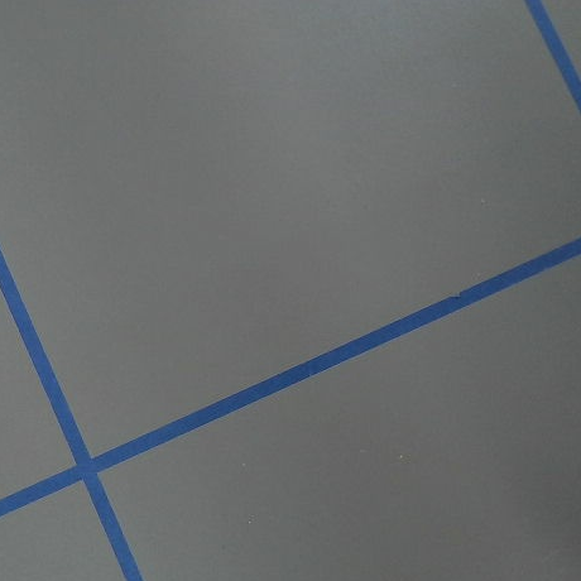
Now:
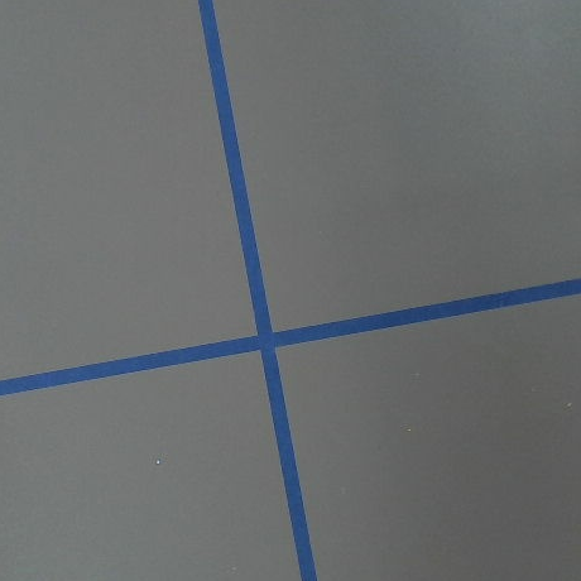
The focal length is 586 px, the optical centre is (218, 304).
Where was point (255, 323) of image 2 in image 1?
[71, 453]
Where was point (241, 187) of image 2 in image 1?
[24, 318]
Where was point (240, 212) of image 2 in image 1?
[29, 344]
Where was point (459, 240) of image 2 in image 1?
[254, 318]
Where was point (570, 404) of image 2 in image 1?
[404, 455]
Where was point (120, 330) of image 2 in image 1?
out of view
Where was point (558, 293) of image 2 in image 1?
[365, 346]
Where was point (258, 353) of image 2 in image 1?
[81, 483]
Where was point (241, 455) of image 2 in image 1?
out of view
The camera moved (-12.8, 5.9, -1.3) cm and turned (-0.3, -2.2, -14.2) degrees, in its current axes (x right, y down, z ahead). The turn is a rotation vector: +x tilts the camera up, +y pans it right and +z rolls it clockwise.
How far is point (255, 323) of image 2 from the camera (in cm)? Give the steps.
Same point in image 1: (71, 453)
Lens distortion: small
Without the rotation = (71, 453) rotated by (0.3, 2.2, 14.2) degrees = (63, 411)
Parallax in x = 63 - 255 = -192 px
Pixels from centre = 63 - 218 = -155 px
Depth = (focal length * move right - pixels from centre * move ahead) / parallax = (586 * (-12.8) - (-155) * (-1.3)) / (-192) = (-7500.8 - 201.5) / (-192) = -7702.3 / (-192) = 40.1 cm
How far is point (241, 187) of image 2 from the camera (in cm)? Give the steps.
Same point in image 1: (24, 318)
Lens distortion: small
Without the rotation = (24, 318) rotated by (0.3, 2.2, 14.2) degrees = (51, 270)
Parallax in x = 51 - 241 = -190 px
Pixels from centre = 51 - 218 = -167 px
Depth = (focal length * move right - pixels from centre * move ahead) / parallax = (586 * (-12.8) - (-167) * (-1.3)) / (-190) = (-7500.8 - 217.1) / (-190) = -7717.9 / (-190) = 40.6 cm
